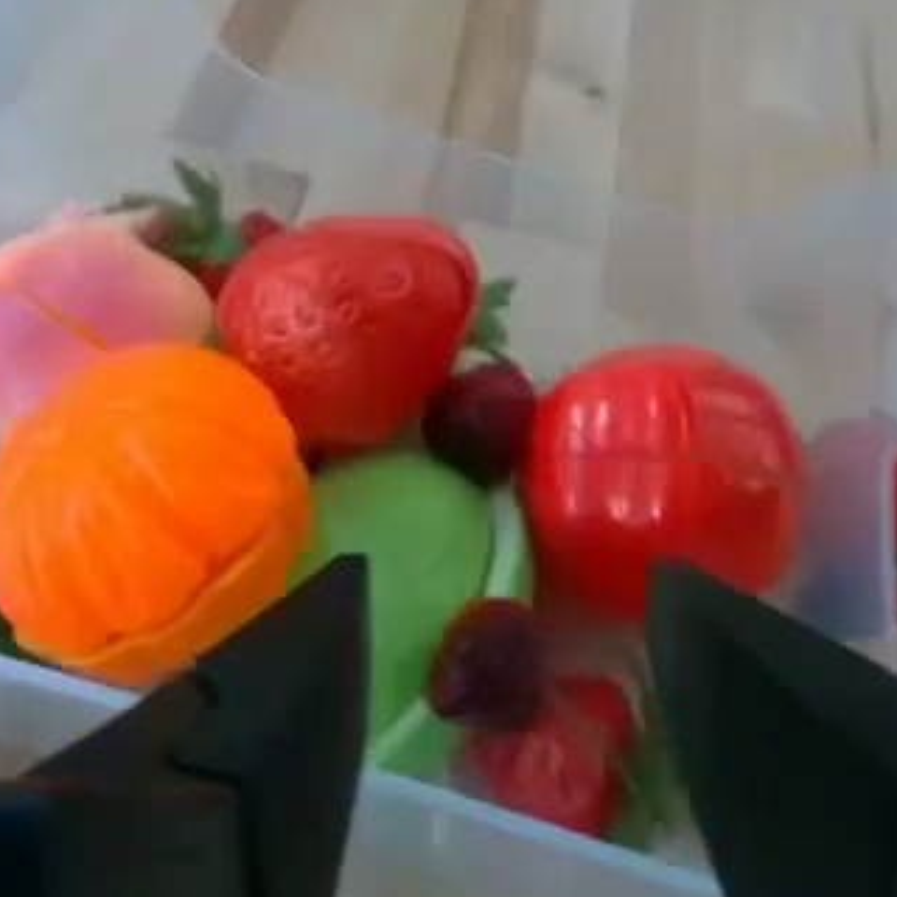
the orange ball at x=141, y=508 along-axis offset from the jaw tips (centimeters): 1.4
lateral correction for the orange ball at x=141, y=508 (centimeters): 4.8 to the left
